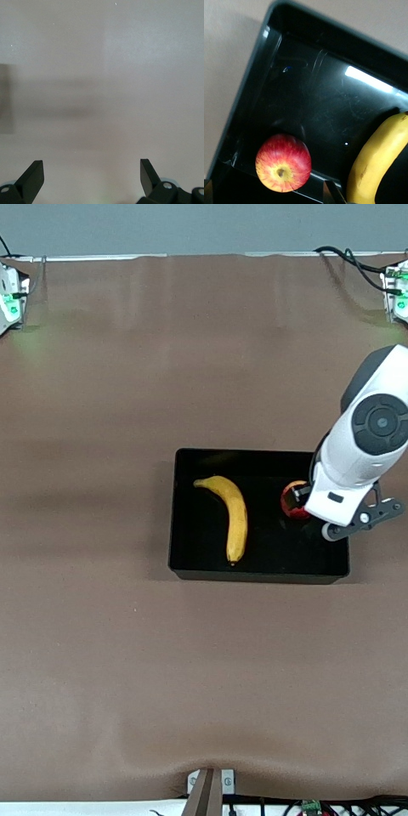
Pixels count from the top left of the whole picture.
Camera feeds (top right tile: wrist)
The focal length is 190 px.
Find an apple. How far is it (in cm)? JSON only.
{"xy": [283, 162], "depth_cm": 22.8}
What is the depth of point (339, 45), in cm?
20.4
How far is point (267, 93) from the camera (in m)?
0.272
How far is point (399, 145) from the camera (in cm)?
24.2
